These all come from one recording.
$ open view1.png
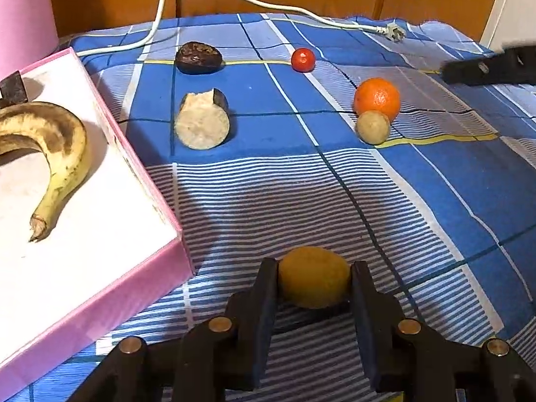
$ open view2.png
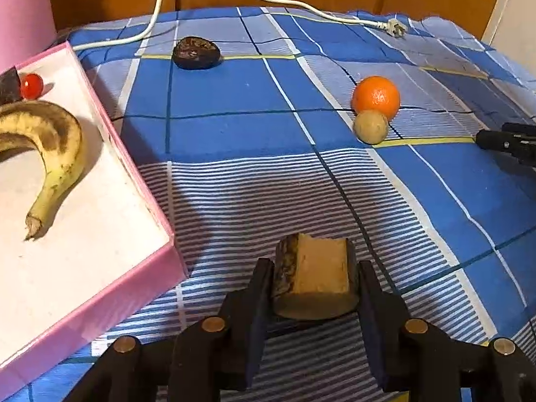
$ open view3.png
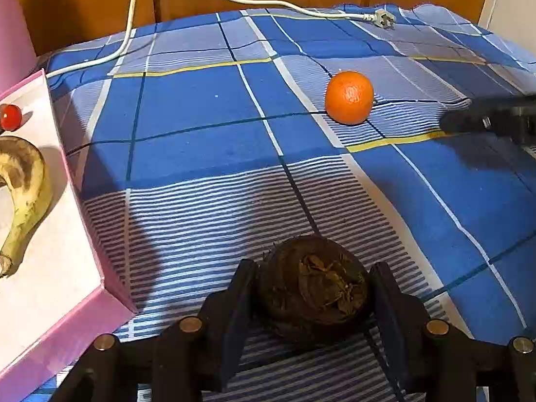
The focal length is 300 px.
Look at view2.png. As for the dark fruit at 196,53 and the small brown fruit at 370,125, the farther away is the dark fruit.
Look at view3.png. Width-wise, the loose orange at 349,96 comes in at 3.4 cm.
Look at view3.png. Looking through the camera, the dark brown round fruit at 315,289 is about 9.8 cm away.
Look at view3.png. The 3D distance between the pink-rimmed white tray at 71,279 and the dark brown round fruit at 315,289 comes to 11.3 cm.
